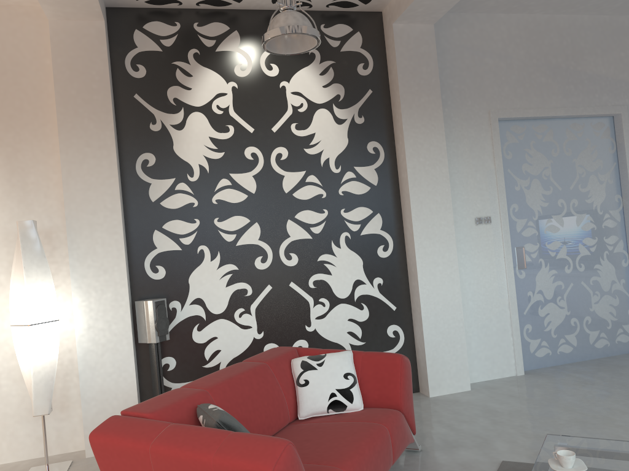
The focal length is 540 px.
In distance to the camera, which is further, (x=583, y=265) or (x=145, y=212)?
(x=583, y=265)

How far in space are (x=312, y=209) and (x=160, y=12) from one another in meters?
2.07

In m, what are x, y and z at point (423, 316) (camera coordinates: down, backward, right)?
(0.71, -4.76, 0.95)

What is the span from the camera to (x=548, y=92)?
5413mm

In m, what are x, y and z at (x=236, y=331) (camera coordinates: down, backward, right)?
(0.80, -4.56, -0.65)

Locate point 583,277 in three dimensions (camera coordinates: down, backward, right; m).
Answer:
(0.43, -5.53, 2.73)

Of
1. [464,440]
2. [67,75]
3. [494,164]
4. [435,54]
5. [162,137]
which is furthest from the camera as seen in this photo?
[494,164]

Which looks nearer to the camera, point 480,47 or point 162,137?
point 162,137

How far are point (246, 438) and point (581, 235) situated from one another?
15.1ft

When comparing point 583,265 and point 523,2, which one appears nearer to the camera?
point 523,2

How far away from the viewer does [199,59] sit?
4.58 meters

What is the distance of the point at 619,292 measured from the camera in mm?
5621

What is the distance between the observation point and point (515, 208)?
5.36 metres

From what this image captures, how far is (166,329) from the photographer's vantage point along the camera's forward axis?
4209 millimetres

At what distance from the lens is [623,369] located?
5.04 metres

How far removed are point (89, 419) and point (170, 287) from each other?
1.14 meters

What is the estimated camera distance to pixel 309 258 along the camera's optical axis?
474 centimetres

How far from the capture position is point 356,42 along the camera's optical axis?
494 cm

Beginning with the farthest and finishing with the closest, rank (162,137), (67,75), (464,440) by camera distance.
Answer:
(162,137)
(67,75)
(464,440)

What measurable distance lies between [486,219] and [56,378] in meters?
3.95

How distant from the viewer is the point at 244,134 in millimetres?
4648

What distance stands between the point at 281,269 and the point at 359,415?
1.76 m

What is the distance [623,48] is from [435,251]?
10.2 feet
